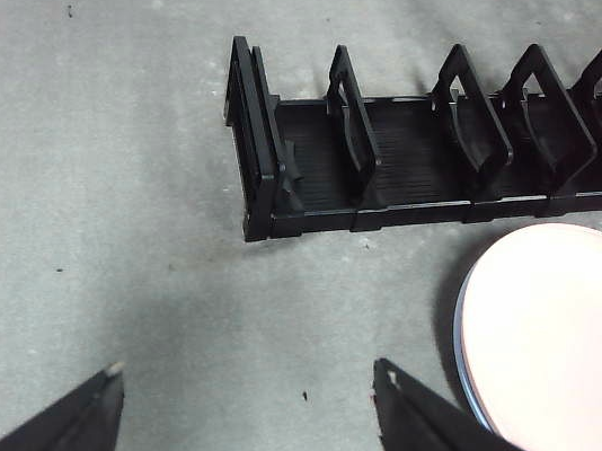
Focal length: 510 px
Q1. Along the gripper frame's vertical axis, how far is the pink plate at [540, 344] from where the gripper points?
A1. Shift 112 mm down.

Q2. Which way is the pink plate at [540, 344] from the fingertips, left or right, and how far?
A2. Best guess: 199 mm right.

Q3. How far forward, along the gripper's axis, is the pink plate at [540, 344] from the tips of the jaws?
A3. 206 mm forward.

